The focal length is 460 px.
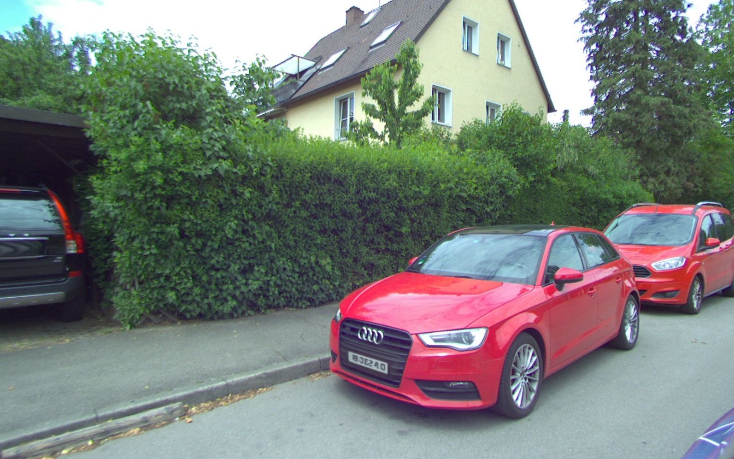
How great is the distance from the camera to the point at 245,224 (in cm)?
587

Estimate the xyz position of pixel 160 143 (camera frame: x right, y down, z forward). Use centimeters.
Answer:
(-239, -96, 514)

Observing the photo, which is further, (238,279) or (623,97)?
(623,97)

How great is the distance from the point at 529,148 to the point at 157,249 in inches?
322

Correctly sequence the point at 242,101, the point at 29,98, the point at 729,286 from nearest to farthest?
the point at 242,101, the point at 729,286, the point at 29,98

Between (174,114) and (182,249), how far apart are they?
1588 millimetres

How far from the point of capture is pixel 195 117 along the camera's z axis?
18.3 feet

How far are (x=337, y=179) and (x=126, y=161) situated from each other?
2.88 m

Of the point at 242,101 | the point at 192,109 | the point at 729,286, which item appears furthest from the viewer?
the point at 729,286

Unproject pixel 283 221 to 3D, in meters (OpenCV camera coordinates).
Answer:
(-1.16, -0.11, 6.27)

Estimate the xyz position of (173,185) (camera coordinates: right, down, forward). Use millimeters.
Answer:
(-2254, -492, 5202)

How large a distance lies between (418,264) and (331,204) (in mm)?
2085

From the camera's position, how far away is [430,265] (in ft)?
16.7

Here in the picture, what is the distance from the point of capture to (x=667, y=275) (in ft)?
23.8

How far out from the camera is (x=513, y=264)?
5.39 metres

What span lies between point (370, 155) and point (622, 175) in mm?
9647

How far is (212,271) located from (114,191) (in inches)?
56.6

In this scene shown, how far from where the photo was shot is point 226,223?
556cm

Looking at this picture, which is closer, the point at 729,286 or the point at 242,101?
the point at 242,101

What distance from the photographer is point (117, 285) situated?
602cm

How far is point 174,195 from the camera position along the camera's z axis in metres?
5.28

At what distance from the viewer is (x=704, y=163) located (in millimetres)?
17436

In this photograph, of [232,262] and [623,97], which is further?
[623,97]
